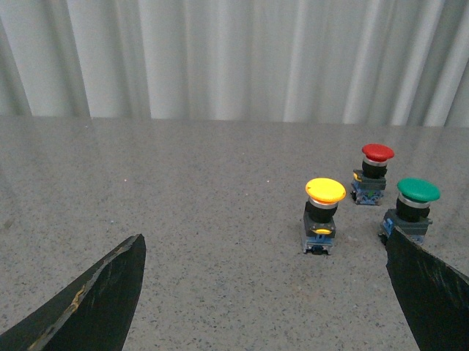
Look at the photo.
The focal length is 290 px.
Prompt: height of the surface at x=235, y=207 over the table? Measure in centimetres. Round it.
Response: 0 centimeters

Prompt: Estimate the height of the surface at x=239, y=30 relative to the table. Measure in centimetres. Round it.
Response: 19 centimeters

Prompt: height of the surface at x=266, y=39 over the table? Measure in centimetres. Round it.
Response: 18 centimeters

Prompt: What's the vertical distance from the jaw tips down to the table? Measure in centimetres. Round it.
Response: 15 centimeters

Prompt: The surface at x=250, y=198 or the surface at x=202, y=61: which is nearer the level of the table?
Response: the surface at x=250, y=198

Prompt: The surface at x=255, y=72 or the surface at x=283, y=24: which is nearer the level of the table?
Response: the surface at x=255, y=72

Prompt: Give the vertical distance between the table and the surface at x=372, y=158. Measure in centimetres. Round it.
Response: 7 centimeters

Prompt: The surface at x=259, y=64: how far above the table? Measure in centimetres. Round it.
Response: 13 centimeters

